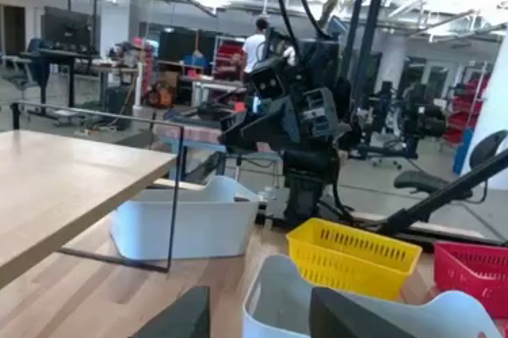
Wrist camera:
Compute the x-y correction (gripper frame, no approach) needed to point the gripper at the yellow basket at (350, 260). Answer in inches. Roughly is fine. Right by 5 inches / down by 6 inches
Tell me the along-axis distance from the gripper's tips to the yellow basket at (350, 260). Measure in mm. 386 millimetres
